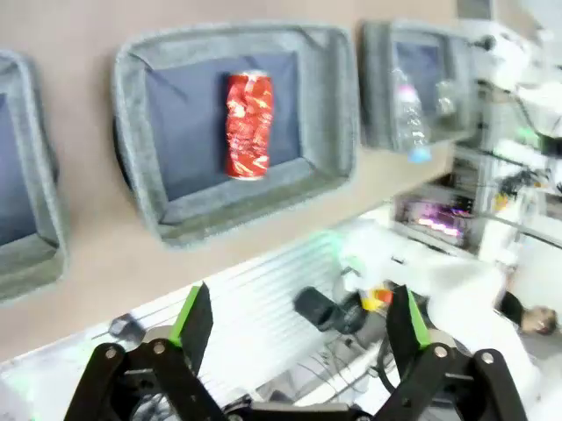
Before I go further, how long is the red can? Approx. 12.6 centimeters
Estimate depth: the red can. Approx. 35.6 centimeters
